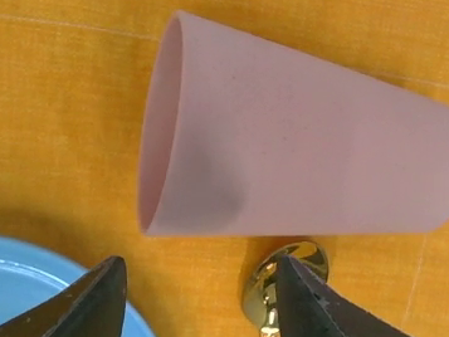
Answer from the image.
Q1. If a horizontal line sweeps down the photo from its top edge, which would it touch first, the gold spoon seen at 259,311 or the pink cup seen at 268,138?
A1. The pink cup

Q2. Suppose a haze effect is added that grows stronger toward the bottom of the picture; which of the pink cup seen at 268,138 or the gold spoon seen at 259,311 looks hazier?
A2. The gold spoon

